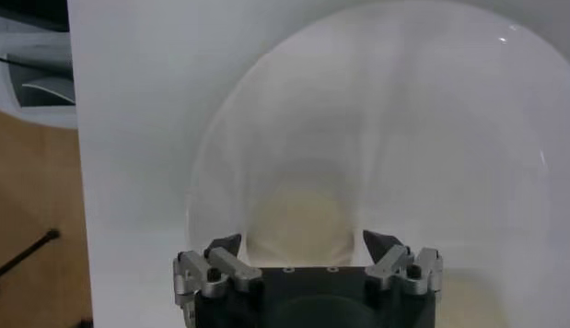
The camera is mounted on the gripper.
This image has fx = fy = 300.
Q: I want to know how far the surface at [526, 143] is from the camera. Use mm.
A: 220 millimeters
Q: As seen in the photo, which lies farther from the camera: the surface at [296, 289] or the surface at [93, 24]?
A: the surface at [93, 24]
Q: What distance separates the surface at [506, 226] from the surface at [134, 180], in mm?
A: 290 millimeters
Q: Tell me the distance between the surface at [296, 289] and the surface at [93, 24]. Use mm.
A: 235 millimeters
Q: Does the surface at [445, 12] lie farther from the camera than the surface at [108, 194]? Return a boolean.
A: false
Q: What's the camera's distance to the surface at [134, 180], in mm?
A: 234 millimeters
